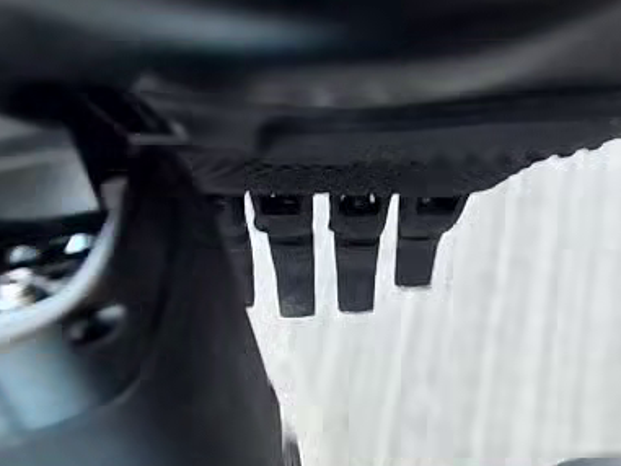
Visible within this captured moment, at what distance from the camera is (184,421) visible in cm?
6.1

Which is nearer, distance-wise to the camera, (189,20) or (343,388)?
(189,20)

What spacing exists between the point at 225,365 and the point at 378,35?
0.152 ft

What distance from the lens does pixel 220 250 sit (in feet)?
0.232

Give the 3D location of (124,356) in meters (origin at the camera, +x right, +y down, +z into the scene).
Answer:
(-0.020, 0.013, 0.054)

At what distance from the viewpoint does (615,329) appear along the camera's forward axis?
557mm

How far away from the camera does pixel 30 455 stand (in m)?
0.053

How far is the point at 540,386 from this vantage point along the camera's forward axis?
572mm

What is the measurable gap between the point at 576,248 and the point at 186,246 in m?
0.640

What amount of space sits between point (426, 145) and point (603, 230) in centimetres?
63.0

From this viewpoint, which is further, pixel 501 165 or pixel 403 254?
pixel 403 254

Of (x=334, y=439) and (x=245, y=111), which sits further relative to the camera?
(x=334, y=439)

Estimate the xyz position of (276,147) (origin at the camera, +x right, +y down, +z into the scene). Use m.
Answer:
(-0.004, -0.011, 0.066)

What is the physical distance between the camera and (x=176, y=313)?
0.198 ft

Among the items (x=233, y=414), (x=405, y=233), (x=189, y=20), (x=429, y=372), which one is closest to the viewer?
(x=189, y=20)

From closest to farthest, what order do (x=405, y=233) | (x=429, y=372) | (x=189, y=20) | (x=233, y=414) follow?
(x=189, y=20) → (x=233, y=414) → (x=405, y=233) → (x=429, y=372)

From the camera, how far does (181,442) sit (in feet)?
0.203

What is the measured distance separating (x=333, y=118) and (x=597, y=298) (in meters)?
0.626

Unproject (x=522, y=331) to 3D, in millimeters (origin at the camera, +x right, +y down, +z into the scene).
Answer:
(266, 124, 596)

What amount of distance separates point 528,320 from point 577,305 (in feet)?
0.197

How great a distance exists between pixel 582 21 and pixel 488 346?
2.010 feet

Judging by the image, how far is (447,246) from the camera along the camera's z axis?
2.180 feet

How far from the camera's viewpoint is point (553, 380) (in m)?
0.569
